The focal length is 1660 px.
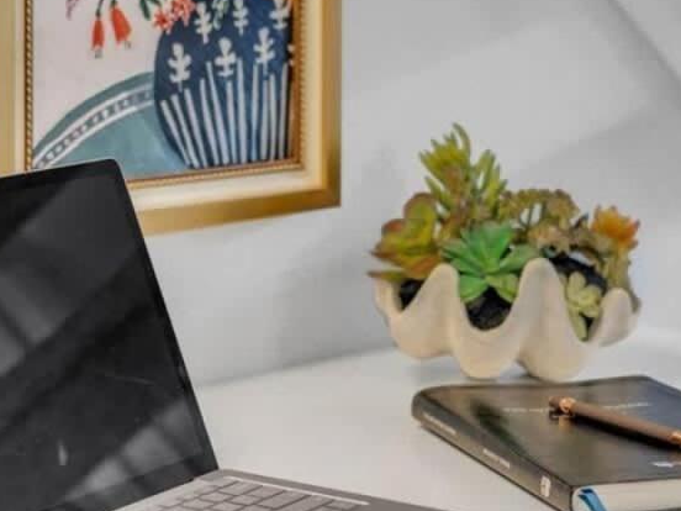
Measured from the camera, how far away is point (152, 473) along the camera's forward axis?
114 cm

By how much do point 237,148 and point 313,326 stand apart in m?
0.20

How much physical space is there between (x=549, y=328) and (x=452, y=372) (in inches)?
5.3

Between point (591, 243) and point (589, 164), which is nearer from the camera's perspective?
point (591, 243)

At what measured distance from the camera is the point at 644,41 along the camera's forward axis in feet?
6.08

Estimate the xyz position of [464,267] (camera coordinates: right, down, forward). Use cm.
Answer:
(11, 1, 142)

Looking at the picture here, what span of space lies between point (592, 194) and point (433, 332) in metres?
0.46

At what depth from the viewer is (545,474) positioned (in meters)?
1.13

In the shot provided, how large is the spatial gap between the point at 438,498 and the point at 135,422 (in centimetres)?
22

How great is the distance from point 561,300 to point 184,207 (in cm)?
33

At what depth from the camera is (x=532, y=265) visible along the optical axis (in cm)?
140

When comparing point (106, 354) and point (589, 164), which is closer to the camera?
point (106, 354)

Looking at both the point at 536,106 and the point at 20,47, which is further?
the point at 536,106

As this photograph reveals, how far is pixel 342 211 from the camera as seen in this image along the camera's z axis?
160 cm

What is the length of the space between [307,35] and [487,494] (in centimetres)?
54

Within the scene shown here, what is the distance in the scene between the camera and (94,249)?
3.89 feet

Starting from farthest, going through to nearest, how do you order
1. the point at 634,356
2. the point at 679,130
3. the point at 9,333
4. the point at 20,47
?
the point at 679,130 → the point at 634,356 → the point at 20,47 → the point at 9,333

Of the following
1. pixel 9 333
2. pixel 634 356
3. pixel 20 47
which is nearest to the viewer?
pixel 9 333

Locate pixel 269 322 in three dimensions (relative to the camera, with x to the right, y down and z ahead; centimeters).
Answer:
(-7, 6, 155)

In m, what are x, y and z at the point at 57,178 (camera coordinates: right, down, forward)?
(-0.20, -0.05, 1.17)

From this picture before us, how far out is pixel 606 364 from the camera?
1.53 metres

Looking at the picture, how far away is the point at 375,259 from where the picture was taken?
5.33ft

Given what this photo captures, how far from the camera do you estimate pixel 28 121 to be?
132cm
